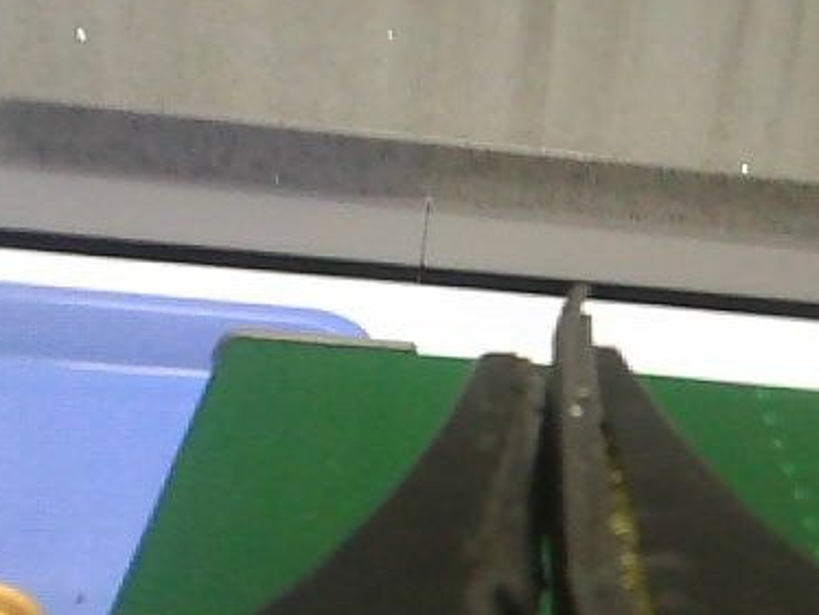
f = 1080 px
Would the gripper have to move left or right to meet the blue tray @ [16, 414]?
That's left.
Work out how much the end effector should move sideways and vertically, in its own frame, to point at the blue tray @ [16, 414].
Move 0.222 meters to the left and 0.187 meters down.
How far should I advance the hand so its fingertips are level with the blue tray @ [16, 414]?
About 0.306 meters.
